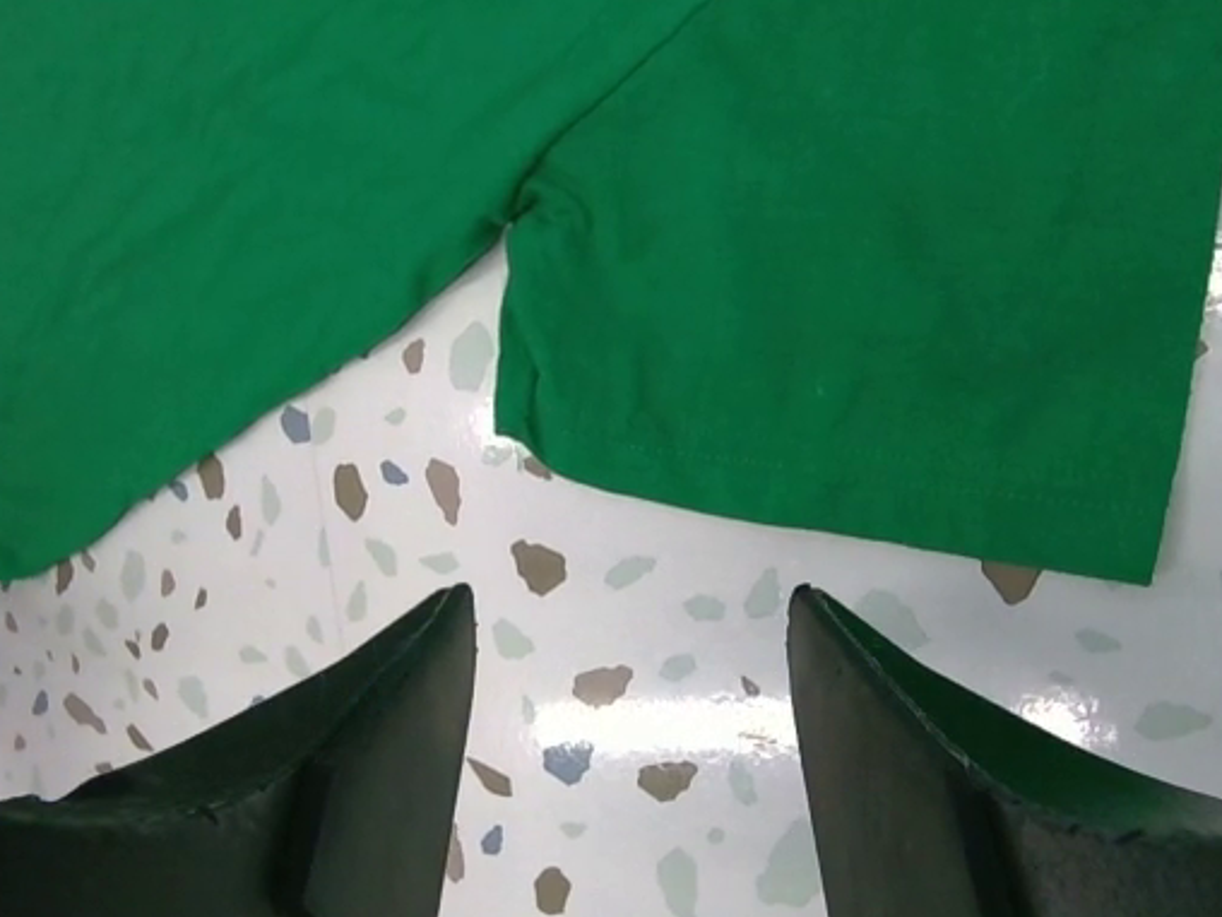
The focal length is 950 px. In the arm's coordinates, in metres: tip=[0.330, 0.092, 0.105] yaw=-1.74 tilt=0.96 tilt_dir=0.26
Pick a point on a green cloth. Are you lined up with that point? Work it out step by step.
Green cloth: at (850, 181)
Going straight down, the gripper lands at: (830, 561)
Offset right in the image ≈ 0.007 m
Offset up in the image ≈ 0.087 m
Image right, in the arm's axes = (cos(yaw), sin(yaw)) = (cos(-1.74), sin(-1.74)) = (-0.168, -0.986)
Image up, in the arm's axes = (-sin(yaw), cos(yaw)) = (0.986, -0.168)
Move = offset right × image right + offset up × image up = 0.007 × (-0.168, -0.986) + 0.087 × (0.986, -0.168) = (0.085, -0.022) m
New position = tip + move = (0.330, 0.092) + (0.085, -0.022) = (0.415, 0.070) m
Length of the move = √(0.085² + (-0.022)²) = 0.088 m
Lined up (within 0.02 m)? 0.088 ≥ 0.02, so no
